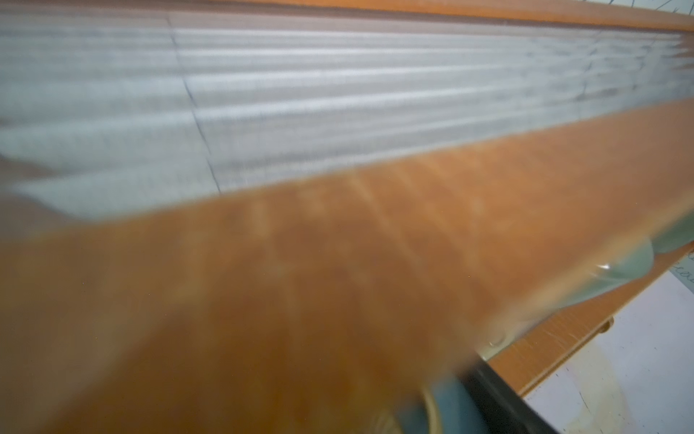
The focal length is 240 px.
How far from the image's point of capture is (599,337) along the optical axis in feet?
1.123

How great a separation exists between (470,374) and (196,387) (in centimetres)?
12.3

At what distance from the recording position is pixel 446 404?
0.225 ft

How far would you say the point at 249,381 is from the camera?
0.277 ft

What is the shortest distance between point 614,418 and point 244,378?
44.3 centimetres

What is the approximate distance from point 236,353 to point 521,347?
172 millimetres

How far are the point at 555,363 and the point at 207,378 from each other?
0.202 meters

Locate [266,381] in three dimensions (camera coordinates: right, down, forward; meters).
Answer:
(-0.036, 0.076, 0.115)

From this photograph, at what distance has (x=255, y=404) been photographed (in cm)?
10.3

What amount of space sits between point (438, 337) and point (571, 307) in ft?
0.368

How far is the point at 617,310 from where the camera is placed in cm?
18.2

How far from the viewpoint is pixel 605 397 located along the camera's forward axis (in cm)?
29.7

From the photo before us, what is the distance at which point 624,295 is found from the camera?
192 millimetres

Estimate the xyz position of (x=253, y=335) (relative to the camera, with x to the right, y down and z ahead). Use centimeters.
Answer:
(-4.9, 6.5, 13.6)

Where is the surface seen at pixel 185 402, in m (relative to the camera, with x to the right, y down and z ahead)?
(-0.073, 0.084, 0.113)

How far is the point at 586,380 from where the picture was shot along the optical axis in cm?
30.5

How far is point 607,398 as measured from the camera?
0.972 feet
